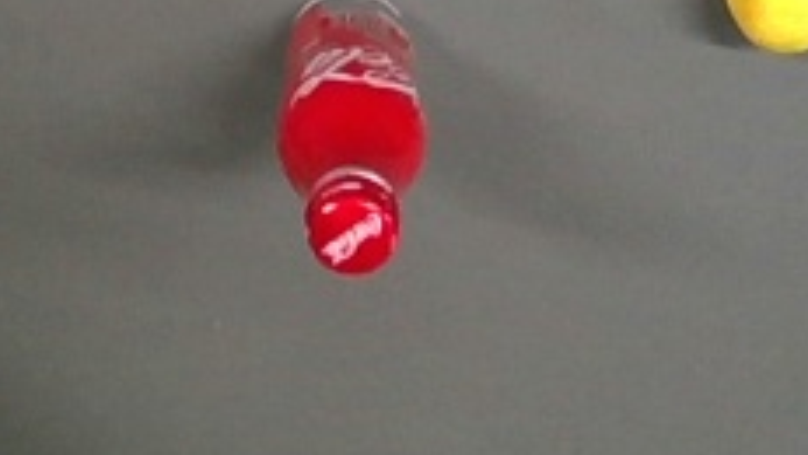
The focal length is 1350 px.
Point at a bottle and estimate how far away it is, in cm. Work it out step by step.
Location: (351, 120)
Edge pixels: (278, 133), (424, 133)
Span in pixels = 424 - 278 = 146 px
Real span ~ 4.9 cm
Depth = focal length * real span / span in pixels = 1350 * 4.9 / 146 = 45.3 cm
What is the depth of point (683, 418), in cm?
63.0
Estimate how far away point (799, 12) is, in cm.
51.4
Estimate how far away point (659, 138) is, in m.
0.584
